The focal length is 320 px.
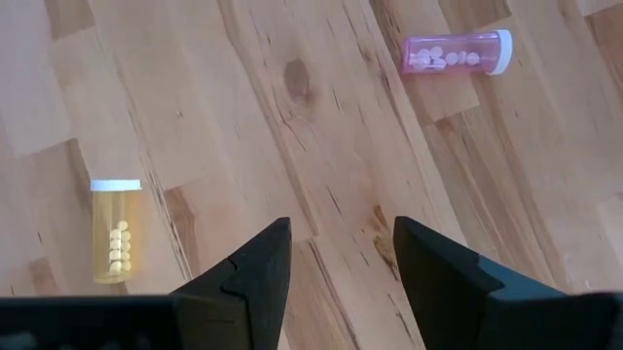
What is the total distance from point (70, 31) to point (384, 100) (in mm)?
221

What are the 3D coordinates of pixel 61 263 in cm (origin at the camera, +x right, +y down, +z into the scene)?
(-17.1, 5.9, 20.7)

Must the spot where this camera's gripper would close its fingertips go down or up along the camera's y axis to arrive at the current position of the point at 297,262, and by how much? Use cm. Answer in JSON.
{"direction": "down", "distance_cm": 3.9}

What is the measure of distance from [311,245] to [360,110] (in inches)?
3.75

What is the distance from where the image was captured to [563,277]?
0.204 m

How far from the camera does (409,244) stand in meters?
0.091

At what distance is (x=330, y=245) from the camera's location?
206mm

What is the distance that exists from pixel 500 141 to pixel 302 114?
0.134 meters

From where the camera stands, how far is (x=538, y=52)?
0.212 metres

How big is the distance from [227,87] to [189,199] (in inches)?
3.14

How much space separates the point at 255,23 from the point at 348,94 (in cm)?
8.0

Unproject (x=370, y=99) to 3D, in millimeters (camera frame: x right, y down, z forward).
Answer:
(35, -50, 211)

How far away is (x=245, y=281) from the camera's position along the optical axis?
0.063 m

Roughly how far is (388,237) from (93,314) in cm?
18.8

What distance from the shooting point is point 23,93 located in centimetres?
21.4

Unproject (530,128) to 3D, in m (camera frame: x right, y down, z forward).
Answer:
(0.142, -0.031, 0.209)

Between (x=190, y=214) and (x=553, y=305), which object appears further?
(x=190, y=214)

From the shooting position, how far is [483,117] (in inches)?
8.26

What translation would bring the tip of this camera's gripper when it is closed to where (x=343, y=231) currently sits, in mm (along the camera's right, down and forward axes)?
(6, 19, 98)

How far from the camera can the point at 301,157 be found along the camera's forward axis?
20.9cm

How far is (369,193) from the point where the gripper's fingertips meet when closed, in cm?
10.2

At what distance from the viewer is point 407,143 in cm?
20.9

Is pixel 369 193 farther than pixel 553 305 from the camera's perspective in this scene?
Yes

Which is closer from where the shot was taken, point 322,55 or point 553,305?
point 553,305

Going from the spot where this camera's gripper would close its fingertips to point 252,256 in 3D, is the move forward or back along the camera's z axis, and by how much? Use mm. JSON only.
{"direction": "back", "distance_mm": 34}
